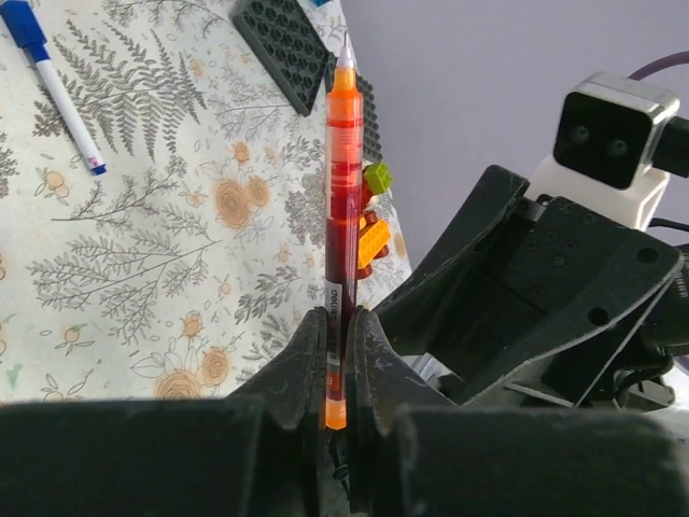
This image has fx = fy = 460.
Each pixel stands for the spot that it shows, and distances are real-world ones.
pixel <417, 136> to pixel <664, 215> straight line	14.7 inches
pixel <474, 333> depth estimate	8.9 inches
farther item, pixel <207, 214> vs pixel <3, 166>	pixel <207, 214>
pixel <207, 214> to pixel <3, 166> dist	5.8 inches
